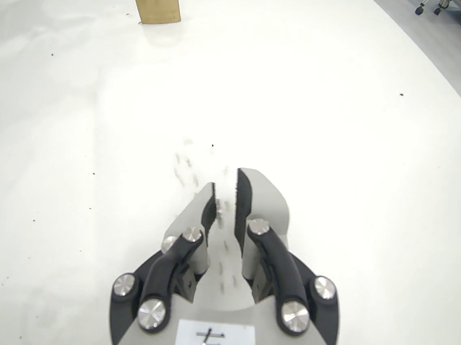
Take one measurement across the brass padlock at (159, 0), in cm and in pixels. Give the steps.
True size ≈ 4.6 cm
Edges: (135, 1), (178, 0)
Size in pixels = sqrt((178 - 135)^2 + (1 - 0)^2) = 43 px
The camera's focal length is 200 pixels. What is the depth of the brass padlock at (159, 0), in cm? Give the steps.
Depth = focal length * true size / size in pixels = 200 * 4.6 / 43 = 21.4 cm
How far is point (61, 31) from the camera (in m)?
0.214
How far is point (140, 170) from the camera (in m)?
0.157
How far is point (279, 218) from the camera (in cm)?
9.4
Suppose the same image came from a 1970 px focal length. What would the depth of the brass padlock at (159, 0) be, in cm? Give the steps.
Depth = focal length * true size / size in pixels = 1970 * 4.6 / 43 = 210.7 cm
